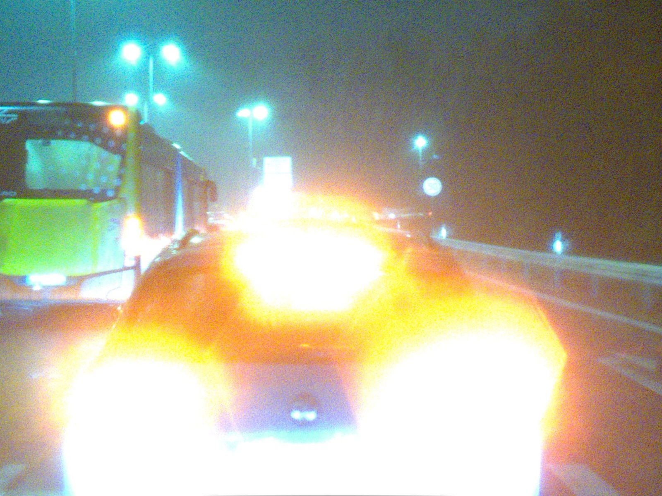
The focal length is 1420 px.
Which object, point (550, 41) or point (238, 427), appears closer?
point (238, 427)

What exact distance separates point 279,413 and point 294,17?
4.24ft

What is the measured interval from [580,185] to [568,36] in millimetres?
5115

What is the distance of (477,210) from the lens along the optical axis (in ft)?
244

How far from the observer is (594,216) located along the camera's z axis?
46919mm

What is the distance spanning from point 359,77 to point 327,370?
0.97 metres

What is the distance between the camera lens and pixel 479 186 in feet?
199

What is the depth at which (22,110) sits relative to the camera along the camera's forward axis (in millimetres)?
18607

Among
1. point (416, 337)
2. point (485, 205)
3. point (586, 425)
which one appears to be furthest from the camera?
point (485, 205)

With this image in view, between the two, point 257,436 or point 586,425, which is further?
point 586,425

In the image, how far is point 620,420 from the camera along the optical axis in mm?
11177

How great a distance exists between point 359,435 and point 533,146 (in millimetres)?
55546

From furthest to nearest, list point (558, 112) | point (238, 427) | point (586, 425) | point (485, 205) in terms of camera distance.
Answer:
point (485, 205)
point (558, 112)
point (586, 425)
point (238, 427)

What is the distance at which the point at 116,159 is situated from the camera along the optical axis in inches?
735

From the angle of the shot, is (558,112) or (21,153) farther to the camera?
(558,112)

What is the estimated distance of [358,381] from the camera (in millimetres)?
4706

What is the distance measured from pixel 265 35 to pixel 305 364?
1084 millimetres

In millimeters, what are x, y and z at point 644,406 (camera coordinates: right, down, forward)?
(2618, 1315, 11878)

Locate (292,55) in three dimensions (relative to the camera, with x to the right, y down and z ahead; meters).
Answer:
(-0.12, -0.63, 4.63)

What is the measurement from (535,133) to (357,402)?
68.8m

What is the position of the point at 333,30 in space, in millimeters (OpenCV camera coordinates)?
(8, -731, 4798)

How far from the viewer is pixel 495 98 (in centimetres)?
7594

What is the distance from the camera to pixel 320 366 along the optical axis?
15.4ft
